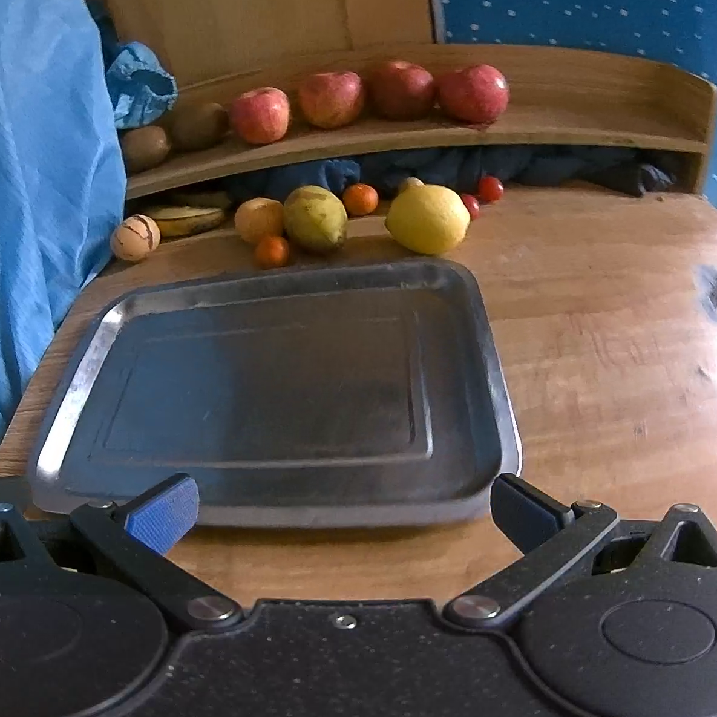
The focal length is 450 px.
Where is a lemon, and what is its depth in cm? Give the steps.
Pixel: (428, 220)
Edge pixels: (390, 207), (466, 231)
Span in the image = √((466 - 390)² + (231 - 207)²) = 80 px
Actual span ≈ 6.2 cm
Distance = focal length × actual span / span in the image = 450 × 6.2 / 80 = 34.9 cm
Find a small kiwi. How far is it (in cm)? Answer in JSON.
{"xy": [145, 146], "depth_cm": 41.0}
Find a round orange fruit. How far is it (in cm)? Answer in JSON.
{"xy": [360, 198], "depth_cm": 40.2}
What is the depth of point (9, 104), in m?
0.275
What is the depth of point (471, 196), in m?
0.376
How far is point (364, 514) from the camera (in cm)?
20.8
